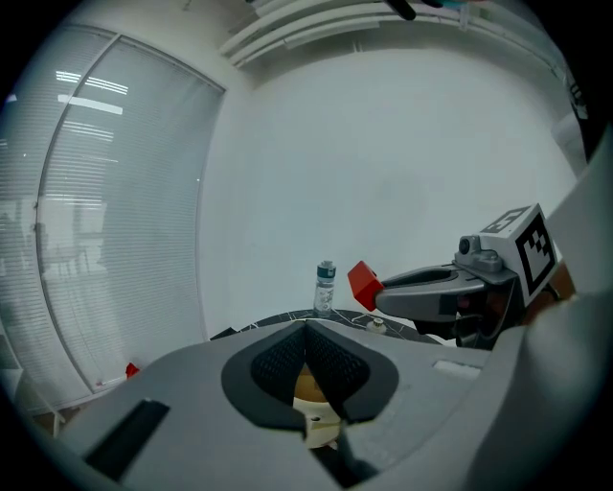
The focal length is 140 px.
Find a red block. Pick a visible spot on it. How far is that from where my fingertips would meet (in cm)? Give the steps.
Where the fingertips would meet: at (316, 312), depth ≈ 11.0 cm
Red block: at (362, 283), depth ≈ 14.3 cm
Ahead = object depth − fingertip depth = 14.3 − 11.0 = 3.3 cm
Right of the fingertips ≈ 5.1 cm
Down from the fingertips ≈ -1.5 cm
Distance = √(ahead² + right² + down²) = √(3.3² + 5.1² + (-1.5)²) = 6.3 cm
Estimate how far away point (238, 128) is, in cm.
105.0
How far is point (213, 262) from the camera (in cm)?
105.6
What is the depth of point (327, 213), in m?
0.792
